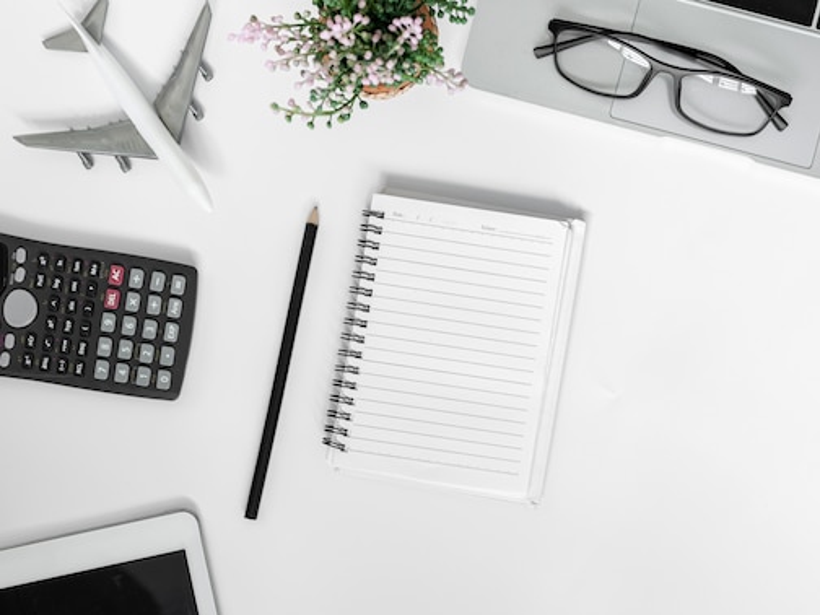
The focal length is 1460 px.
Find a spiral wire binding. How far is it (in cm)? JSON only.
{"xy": [352, 334], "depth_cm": 80.8}
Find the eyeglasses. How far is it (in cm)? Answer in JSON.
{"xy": [651, 59], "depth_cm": 77.5}
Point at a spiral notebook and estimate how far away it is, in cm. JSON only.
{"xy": [454, 347], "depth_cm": 80.5}
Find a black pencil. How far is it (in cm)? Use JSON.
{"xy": [283, 366], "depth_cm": 80.4}
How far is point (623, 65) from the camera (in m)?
0.790
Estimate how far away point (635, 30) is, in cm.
78.8
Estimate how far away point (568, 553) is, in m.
0.812
